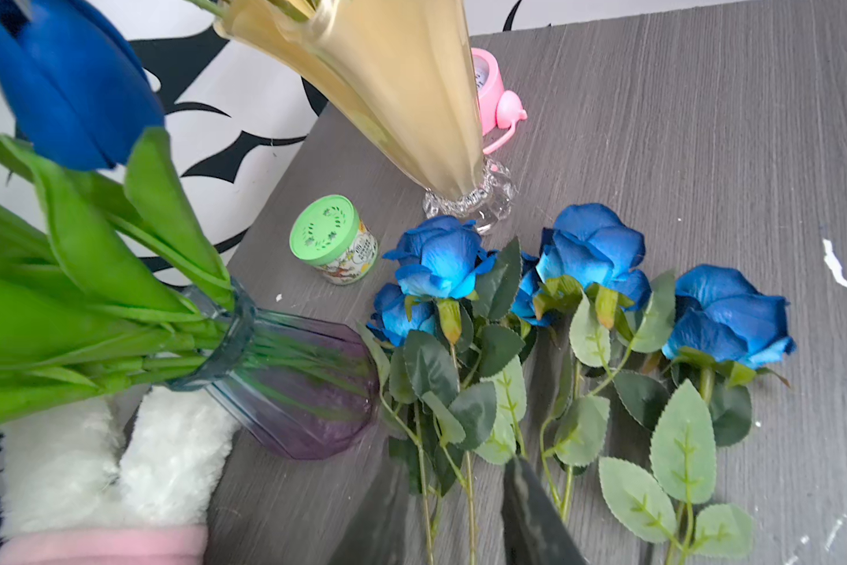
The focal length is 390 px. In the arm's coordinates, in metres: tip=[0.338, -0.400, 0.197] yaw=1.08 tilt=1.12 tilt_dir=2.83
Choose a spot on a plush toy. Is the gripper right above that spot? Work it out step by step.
Plush toy: at (63, 469)
Where the gripper would land: (551, 524)
Gap right in the image ≈ -0.311 m
Gap up in the image ≈ 0.032 m
Image right, in the arm's axes = (cos(yaw), sin(yaw)) = (cos(1.08), sin(1.08)) = (0.471, 0.882)
Image up, in the arm's axes = (-sin(yaw), cos(yaw)) = (-0.882, 0.471)
Move = gap right × image right + gap up × image up = -0.311 × (0.471, 0.882) + 0.032 × (-0.882, 0.471) = (-0.175, -0.259) m
Goal = tip + move = (0.338, -0.400) + (-0.175, -0.259) = (0.163, -0.659) m
Distance to move = √((-0.175)² + (-0.259)²) = 0.313 m
Lined up (within 0.02 m)? 0.313 ≥ 0.02, so no
